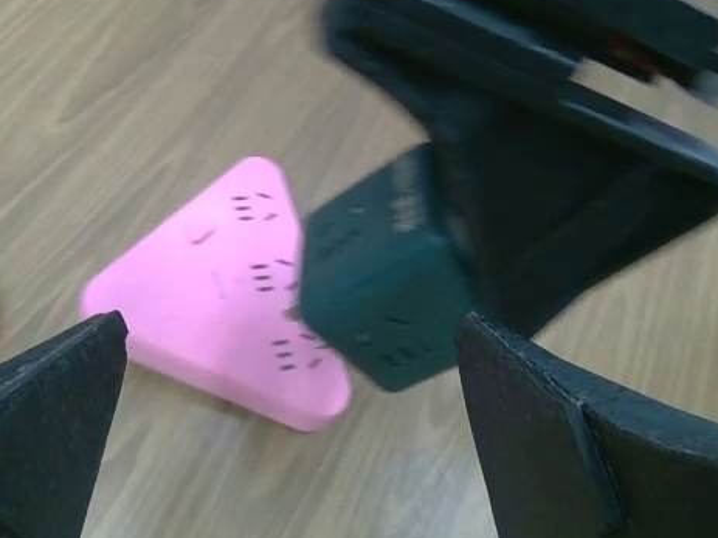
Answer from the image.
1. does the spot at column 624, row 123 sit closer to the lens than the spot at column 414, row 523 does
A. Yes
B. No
A
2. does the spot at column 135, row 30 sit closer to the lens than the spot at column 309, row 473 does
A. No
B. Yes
A
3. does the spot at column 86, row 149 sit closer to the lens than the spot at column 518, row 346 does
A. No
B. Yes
A
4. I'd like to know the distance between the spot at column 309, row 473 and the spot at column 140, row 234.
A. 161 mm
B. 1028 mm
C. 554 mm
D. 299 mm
A
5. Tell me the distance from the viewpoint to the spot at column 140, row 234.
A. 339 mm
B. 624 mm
A
